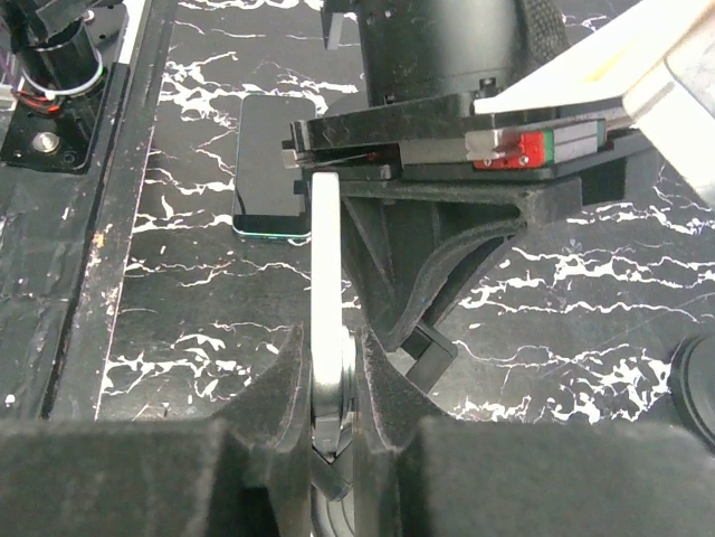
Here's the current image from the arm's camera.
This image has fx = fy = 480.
The actual distance between pixel x=426, y=219 and pixel x=21, y=68 is close to 423 millimeters.
Measured from the camera, pixel x=544, y=209 is 115 millimeters away.
The 3D distance between pixel x=597, y=319 and pixel x=411, y=298 comes to 329 millimeters.
Pixel x=69, y=345 appears at a camera distance of 354 millimeters.
As the crow flies, pixel x=489, y=138 to pixel x=69, y=345 is 357 millimeters.
Between pixel x=597, y=319 and pixel x=489, y=138, the object deeper in the scene is pixel x=597, y=319.
Along the camera's viewing axis, pixel x=21, y=68 is 400 millimeters out.
Relative to the camera, pixel x=426, y=219 sits at a depth of 154 millimeters.
